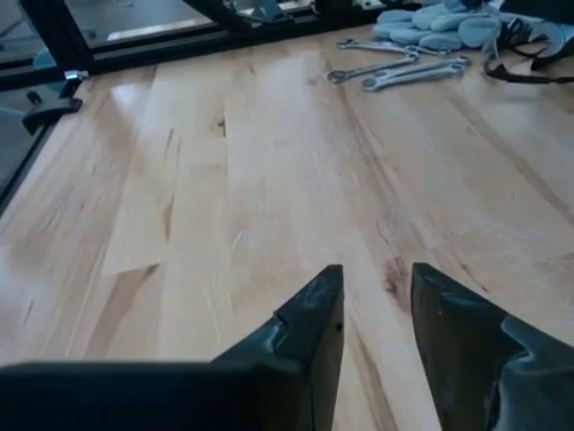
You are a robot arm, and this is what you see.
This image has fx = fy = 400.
**What's the vertical misalignment between the gripper heading and the silver wrench seen at (461, 60), seen in the wrist cam? Answer in centimeters.**
Up 6.3 cm.

**Along the tool's pointing axis, how far past the tip is the silver wrench seen at (461, 60)? Answer in centimeters.**
37.9 cm.

**Is the gripper to the left of the silver wrench seen at (461, 60) in the image?**
Yep.

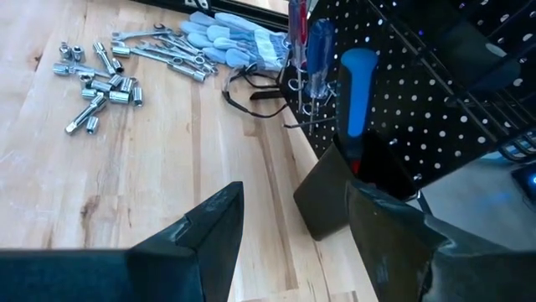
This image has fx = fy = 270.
**What's the vertical misalignment between the gripper heading and the blue-handled screwdriver seen at (321, 42), seen in the wrist cam? Answer in centimeters.**
Up 6.3 cm.

**Along the tool's pointing axis, how far past the tip is the blue-handled screwdriver seen at (321, 42)? Answer in centimeters.**
22.8 cm.

**Is the gripper to the left of the blue-handled screwdriver seen at (321, 42) in the image?**
Yep.

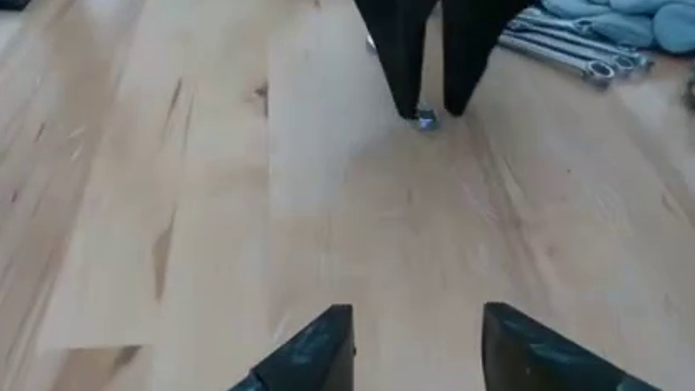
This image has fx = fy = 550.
**What's the vertical misalignment between the gripper heading and the wrench seen at (598, 74), seen in the wrist cam? Answer in centimeters.**
Up 3.1 cm.

**Along the tool's pointing axis, how far past the tip is the wrench seen at (598, 74)? Answer in centimeters.**
29.4 cm.

**Is the gripper to the left of the wrench seen at (598, 74) in the image?**
Yep.

